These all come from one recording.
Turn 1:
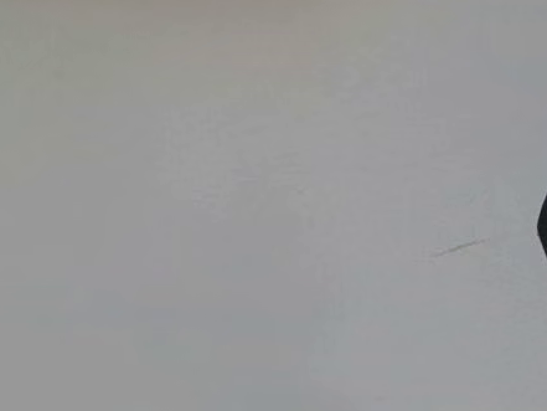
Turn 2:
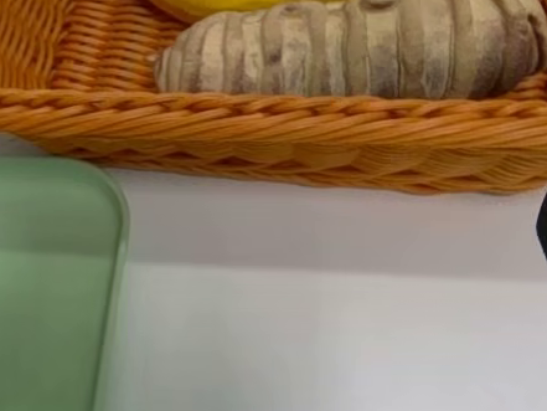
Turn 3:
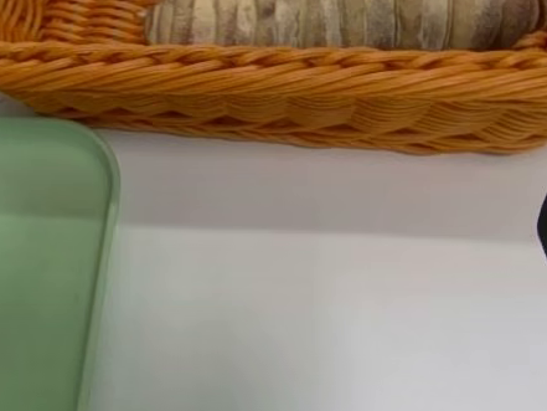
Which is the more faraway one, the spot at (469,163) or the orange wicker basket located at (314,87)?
spot at (469,163)
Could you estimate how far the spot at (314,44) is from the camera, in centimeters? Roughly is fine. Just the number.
30
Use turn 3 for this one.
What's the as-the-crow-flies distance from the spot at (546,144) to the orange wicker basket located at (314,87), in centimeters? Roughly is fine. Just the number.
14
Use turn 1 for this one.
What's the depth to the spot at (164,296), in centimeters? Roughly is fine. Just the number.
25
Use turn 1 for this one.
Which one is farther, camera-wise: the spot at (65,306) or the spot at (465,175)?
spot at (465,175)
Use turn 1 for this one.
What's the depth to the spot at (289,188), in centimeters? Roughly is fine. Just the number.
30
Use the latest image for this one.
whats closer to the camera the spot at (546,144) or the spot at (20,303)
spot at (20,303)
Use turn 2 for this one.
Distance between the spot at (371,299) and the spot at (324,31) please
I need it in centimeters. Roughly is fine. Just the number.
11
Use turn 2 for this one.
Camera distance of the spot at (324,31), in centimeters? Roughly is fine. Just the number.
30
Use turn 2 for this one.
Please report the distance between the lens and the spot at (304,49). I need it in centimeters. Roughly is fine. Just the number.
30
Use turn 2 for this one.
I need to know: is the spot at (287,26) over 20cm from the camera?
Yes.
